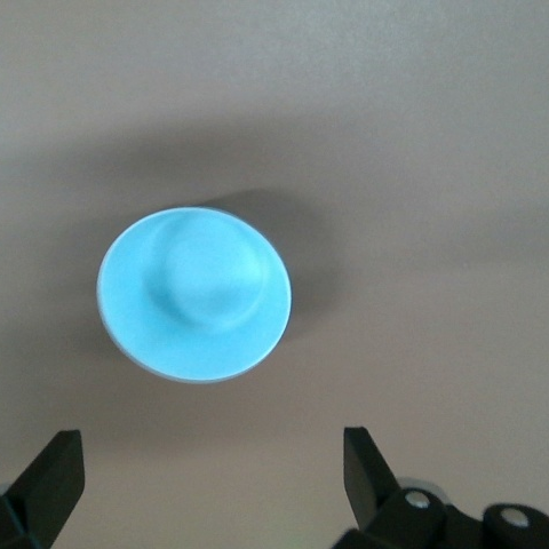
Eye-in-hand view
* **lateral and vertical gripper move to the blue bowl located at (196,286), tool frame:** 2.2 cm to the left, 3.3 cm up
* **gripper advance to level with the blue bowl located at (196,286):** 17.1 cm
